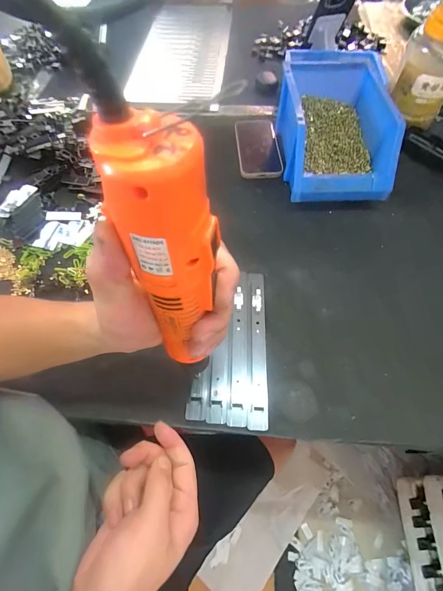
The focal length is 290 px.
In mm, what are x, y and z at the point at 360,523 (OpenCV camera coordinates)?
(409, 669, 847)

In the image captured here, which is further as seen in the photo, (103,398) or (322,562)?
(322,562)

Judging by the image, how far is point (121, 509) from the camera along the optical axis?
0.815ft

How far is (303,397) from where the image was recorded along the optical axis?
348mm

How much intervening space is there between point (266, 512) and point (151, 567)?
0.812m

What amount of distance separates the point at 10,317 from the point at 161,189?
24.6cm

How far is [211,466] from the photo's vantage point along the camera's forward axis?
1.639ft

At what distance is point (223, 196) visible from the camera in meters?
0.510

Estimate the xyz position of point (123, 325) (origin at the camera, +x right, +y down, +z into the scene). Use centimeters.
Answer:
(-6.4, 2.0, 18.9)

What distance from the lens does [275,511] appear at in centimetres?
85.3

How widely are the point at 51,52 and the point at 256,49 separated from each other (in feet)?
1.605

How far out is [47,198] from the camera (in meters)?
0.485

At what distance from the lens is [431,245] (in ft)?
1.801

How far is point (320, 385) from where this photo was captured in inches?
14.01

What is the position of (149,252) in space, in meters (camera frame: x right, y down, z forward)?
(-0.034, -0.020, 0.135)

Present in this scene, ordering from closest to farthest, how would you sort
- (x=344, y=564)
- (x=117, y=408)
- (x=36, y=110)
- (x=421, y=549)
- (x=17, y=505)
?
(x=17, y=505) → (x=117, y=408) → (x=36, y=110) → (x=421, y=549) → (x=344, y=564)

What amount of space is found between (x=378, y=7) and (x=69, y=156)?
99.1cm

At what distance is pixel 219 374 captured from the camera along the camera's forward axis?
0.347 m

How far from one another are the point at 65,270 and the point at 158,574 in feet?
1.222

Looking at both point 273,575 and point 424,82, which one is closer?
point 424,82

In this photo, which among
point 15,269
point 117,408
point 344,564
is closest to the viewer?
point 117,408

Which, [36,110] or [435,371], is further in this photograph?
[36,110]

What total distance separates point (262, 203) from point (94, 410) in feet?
1.331
